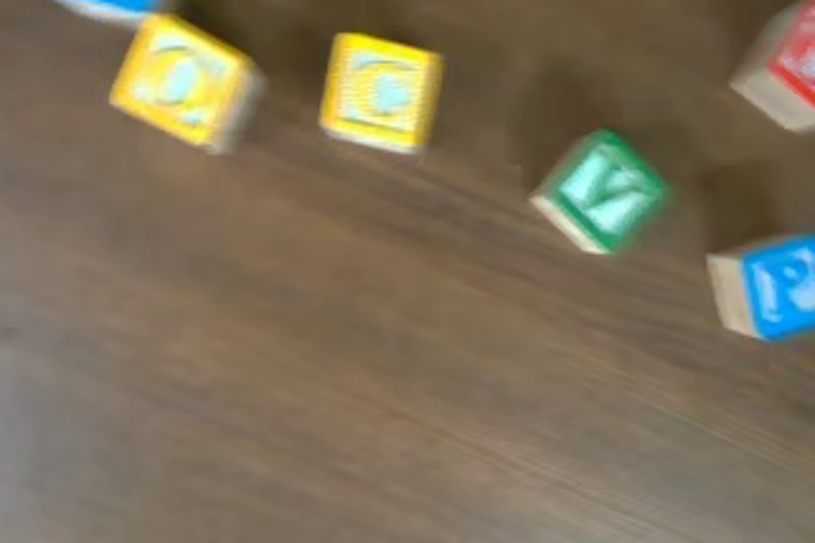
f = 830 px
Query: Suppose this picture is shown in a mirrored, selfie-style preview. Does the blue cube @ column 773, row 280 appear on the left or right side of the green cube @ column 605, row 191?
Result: left
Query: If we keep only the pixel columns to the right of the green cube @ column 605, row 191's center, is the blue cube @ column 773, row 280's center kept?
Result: yes
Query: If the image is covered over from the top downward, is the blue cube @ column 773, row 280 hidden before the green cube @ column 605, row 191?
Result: no
